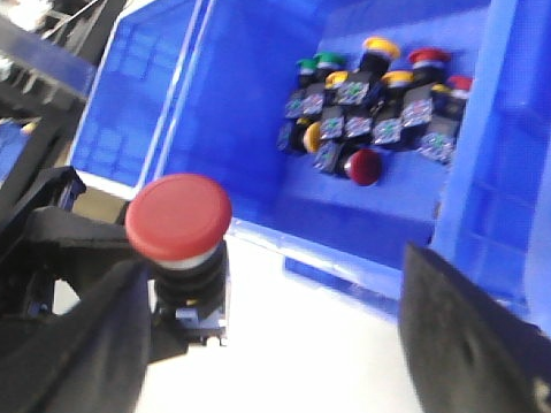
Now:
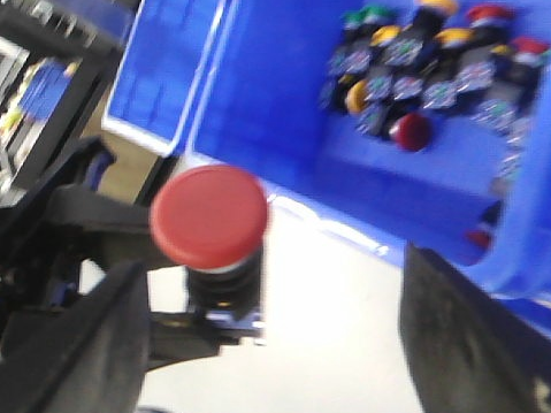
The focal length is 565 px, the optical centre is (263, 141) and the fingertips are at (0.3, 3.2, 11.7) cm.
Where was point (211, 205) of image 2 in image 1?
[178, 206]
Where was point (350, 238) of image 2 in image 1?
[309, 264]
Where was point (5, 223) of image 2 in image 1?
out of view
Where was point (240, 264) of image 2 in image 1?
[206, 257]
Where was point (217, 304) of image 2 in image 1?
[185, 302]
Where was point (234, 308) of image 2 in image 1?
[200, 306]
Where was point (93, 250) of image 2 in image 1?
[66, 269]
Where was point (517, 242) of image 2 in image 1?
[449, 246]
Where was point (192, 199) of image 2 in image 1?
[162, 202]
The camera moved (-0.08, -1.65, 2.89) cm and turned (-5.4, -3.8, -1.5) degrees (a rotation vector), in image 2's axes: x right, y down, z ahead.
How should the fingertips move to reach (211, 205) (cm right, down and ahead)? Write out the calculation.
Same point in image 1: (178, 206)
Lens distortion: small
Without the rotation = (178, 206) rotated by (5.4, 3.8, 1.5) degrees = (215, 150)
Parallax in y = 150 - 205 = -55 px
Pixels from centre = 150 - 141 = 9 px
Depth = (focal length * move down - pixels from centre * move ahead) / parallax = (565 * (-1.65) - 9 * 2.89) / (-55) = (-932.25 - 26.01) / (-55) = -958.26 / (-55) = 17.4 cm
Right of the camera = (x - centre x) * depth / focal length = (211 - 263) * 17.4 / 565 = -1.6 cm
Down from the camera = (y - centre y) * depth / focal length = (205 - 141) * 17.4 / 565 = 2.0 cm
From the fingertips = (right, down, depth) - fingertips = (-1.6, 2.0, 17.4) - (0.3, 3.2, 11.7) = (-1.9, -1.2, 5.7) cm
Between the fingers? no
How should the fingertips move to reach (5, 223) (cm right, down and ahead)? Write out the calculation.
Same point in image 1: out of view, so can't triangulate
Estimated depth ~ 23.6 cm
Right of the camera = (x - centre x) * depth / focal length = (5 - 263) * 23.6 / 565 = -10.8 cm
Down from the camera = (y - centre y) * depth / focal length = (223 - 141) * 23.6 / 565 = 3.4 cm
From the fingertips = (right, down, depth) - fingertips = (-10.8, 3.4, 23.6) - (0.3, 3.2, 11.7) = (-11.1, 0.2, 11.9) cm
Between the fingers? no
